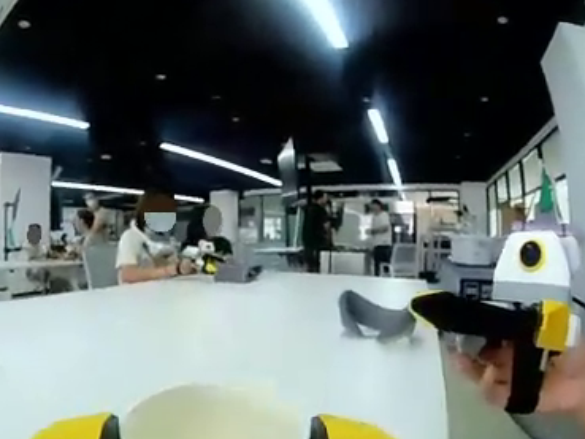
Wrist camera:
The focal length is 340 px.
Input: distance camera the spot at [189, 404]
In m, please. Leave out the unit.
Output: 0.11
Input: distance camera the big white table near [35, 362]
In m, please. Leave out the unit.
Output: 0.37
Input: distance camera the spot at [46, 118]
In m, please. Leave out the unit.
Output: 3.28
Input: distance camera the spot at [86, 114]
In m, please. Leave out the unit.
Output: 3.69
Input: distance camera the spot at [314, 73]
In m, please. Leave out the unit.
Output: 3.37
